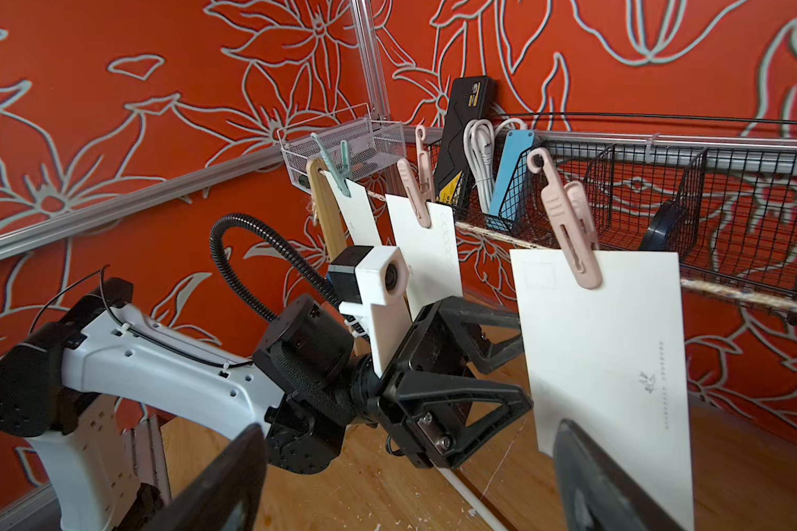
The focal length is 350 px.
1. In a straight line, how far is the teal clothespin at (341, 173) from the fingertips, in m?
approx 0.336 meters
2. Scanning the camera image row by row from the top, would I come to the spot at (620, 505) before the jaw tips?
No.
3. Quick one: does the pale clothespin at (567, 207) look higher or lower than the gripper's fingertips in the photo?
The pale clothespin at (567, 207) is higher in the photo.
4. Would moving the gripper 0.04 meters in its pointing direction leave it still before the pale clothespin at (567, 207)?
Yes.
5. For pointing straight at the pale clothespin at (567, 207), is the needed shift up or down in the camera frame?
Nudge it up.
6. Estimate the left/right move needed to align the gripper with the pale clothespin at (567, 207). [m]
Looks like 0.080 meters right.
